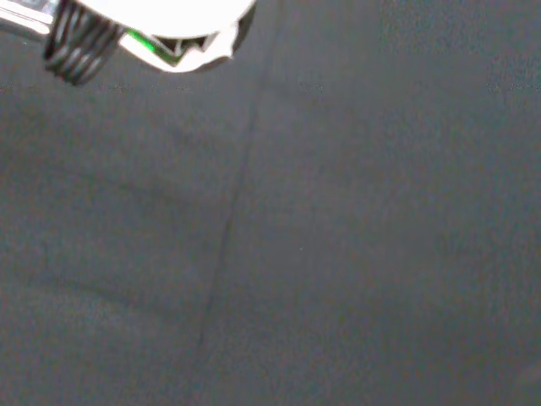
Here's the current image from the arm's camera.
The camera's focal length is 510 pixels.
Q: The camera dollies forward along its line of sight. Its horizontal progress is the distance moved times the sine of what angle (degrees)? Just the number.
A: 30
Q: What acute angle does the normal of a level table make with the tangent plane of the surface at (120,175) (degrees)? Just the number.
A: 90
